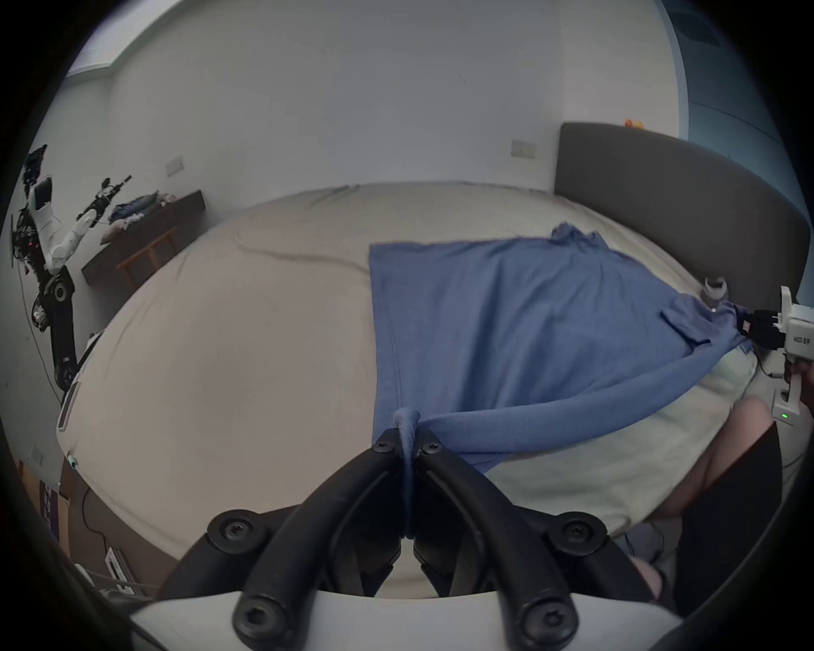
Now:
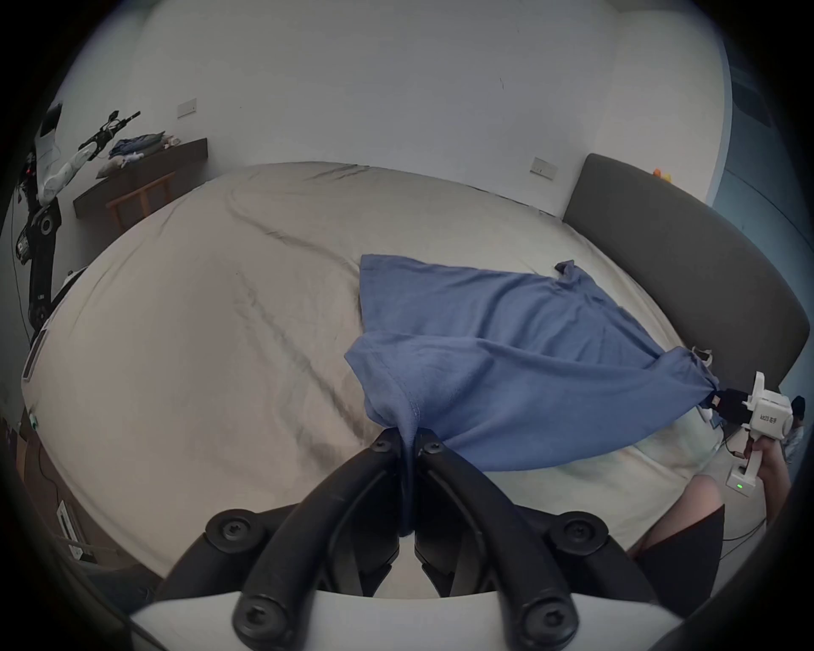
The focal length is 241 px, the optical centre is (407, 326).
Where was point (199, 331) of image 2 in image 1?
[230, 344]
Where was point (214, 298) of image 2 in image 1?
[239, 316]
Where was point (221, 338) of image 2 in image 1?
[251, 345]
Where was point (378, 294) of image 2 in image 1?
[388, 282]
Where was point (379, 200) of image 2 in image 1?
[374, 211]
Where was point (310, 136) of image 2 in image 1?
[296, 169]
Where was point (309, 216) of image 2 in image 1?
[313, 236]
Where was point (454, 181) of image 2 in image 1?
[441, 181]
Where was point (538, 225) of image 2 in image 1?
[529, 202]
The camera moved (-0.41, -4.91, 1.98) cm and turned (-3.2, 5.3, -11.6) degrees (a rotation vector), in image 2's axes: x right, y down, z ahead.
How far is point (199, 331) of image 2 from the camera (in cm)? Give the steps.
Same point in image 1: (230, 344)
Lens distortion: too large to triangulate
Depth by eye: about 23.8 cm
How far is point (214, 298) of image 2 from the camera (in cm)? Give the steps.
Same point in image 1: (239, 316)
Lens distortion: too large to triangulate
Depth by eye: about 28.1 cm
